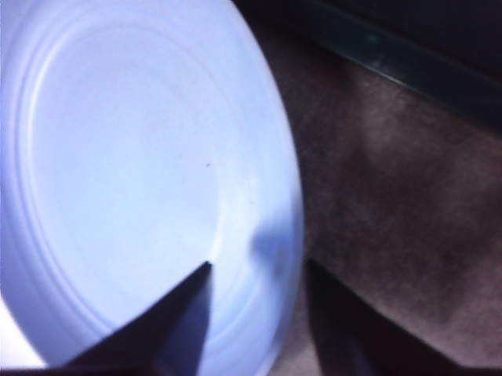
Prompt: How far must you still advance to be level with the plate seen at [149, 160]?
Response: 0.045 metres

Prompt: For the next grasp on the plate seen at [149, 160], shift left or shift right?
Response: Left

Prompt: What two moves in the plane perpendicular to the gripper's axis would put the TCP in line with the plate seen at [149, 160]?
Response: Left: 0.048 metres; up: 0.027 metres

